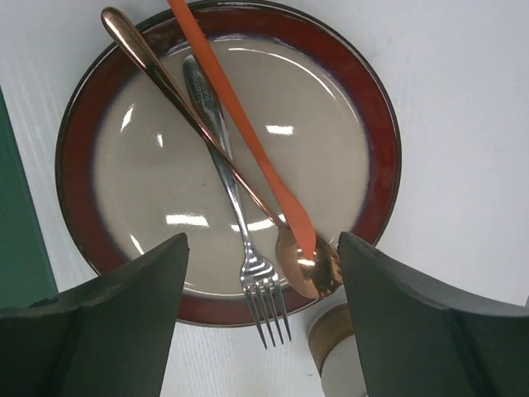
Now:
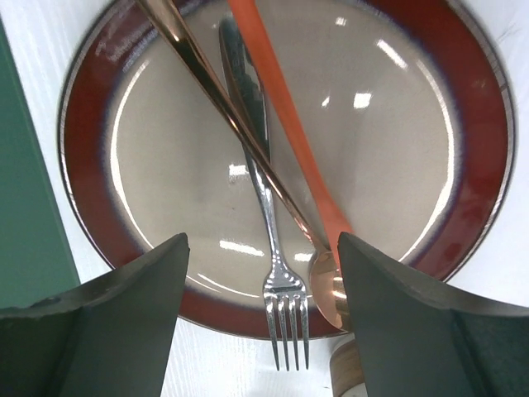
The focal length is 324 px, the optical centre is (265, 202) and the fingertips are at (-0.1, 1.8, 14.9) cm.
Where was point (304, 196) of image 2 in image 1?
[262, 185]
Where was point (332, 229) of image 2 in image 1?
[288, 207]
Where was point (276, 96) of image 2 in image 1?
[231, 109]
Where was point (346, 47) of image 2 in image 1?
[272, 70]
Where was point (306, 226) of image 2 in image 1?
[268, 210]
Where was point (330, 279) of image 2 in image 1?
[294, 252]
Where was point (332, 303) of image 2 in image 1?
[300, 274]
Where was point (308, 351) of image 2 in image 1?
[289, 325]
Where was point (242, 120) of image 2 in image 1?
[207, 129]
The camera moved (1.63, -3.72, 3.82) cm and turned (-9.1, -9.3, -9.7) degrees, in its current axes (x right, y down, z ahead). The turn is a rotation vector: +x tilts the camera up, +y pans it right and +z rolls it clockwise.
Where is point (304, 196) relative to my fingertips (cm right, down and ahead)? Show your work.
Match in image 1: (262, 185)
Lens distortion: small
With the camera's turn undone = (262, 185) rotated by (9.1, 9.3, 9.7) degrees = (323, 136)
Parallax in y = 136 - 196 = -60 px
Pixels from centre = 136 - 202 = -66 px
Depth = (focal length * move down - pixels from centre * move ahead) / parallax = (324 * (-3.72) - (-66) * 3.82) / (-60) = (-1205.28 - (-252.12)) / (-60) = -953.16 / (-60) = 15.9 cm
Right of the camera = (x - centre x) * depth / focal length = (304 - 265) * 15.9 / 324 = 1.9 cm
Down from the camera = (y - centre y) * depth / focal length = (196 - 202) * 15.9 / 324 = -0.3 cm
Offset = (right, down, depth) - fingertips = (1.9, -0.3, 15.9) - (-0.1, 1.8, 14.9) = (2.0, -2.1, 1.0) cm
If I closed now, would that point be between the fingertips? no
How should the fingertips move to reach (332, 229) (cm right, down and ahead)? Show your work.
Match in image 1: (288, 207)
Lens distortion: small
With the camera's turn undone = (288, 207) rotated by (9.1, 9.3, 9.7) degrees = (346, 163)
Parallax in y = 163 - 229 = -66 px
Pixels from centre = 163 - 202 = -39 px
Depth = (focal length * move down - pixels from centre * move ahead) / parallax = (324 * (-3.72) - (-39) * 3.82) / (-66) = (-1205.28 - (-148.98)) / (-66) = -1056.3 / (-66) = 16.0 cm
Right of the camera = (x - centre x) * depth / focal length = (332 - 265) * 16.0 / 324 = 3.3 cm
Down from the camera = (y - centre y) * depth / focal length = (229 - 202) * 16.0 / 324 = 1.3 cm
Offset = (right, down, depth) - fingertips = (3.3, 1.3, 16.0) - (-0.1, 1.8, 14.9) = (3.4, -0.5, 1.1) cm
If I closed now, would that point be between the fingertips? maybe
